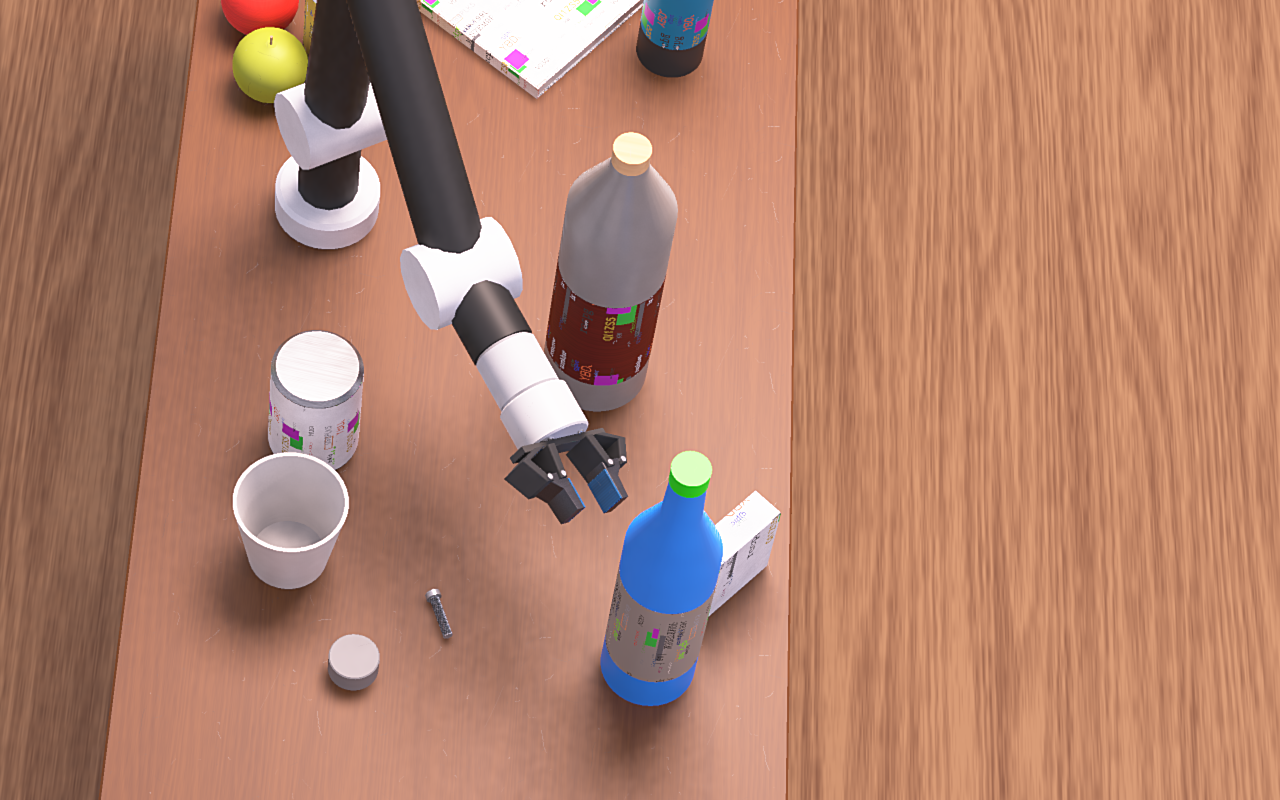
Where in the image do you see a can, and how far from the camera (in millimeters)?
[316, 397], 2986 millimeters

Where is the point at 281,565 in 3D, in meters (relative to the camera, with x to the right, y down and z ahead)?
(-0.282, 0.130, 2.969)

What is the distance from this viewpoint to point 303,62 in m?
3.243

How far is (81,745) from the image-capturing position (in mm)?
3857

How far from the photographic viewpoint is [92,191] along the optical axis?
4225 mm

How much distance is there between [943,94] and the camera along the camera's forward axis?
14.519 ft

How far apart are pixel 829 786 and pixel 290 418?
3.612 feet

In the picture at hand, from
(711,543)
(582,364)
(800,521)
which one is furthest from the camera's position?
(800,521)

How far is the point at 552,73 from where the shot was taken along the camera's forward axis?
129.98 inches

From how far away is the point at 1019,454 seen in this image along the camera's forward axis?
4.167 meters

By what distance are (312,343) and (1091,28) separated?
173.7 centimetres

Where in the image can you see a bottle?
(664, 590)

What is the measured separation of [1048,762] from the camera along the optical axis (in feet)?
13.008

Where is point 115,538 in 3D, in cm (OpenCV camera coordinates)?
(-55.5, 14.7, 399.1)

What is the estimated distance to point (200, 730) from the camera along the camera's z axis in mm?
2941

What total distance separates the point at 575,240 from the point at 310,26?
1.344 feet

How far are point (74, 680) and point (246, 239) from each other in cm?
86.0

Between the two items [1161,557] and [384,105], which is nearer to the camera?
[384,105]

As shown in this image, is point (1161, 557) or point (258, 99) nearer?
point (258, 99)
